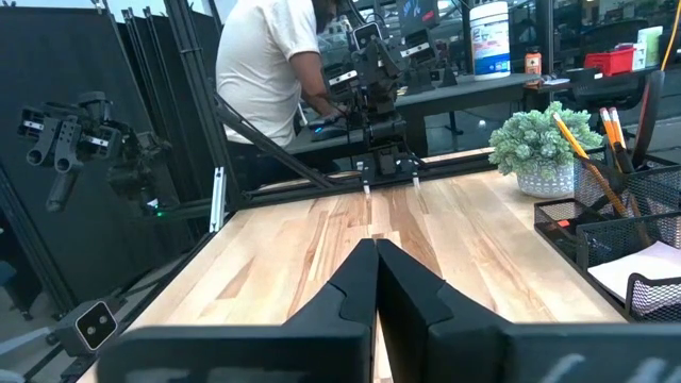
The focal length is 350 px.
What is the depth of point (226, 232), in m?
0.68
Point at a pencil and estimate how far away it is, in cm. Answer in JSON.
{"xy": [568, 136], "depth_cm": 46.0}
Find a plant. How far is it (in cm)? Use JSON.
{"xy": [533, 149], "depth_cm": 50.3}
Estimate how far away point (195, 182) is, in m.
2.71
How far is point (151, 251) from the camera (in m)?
2.33
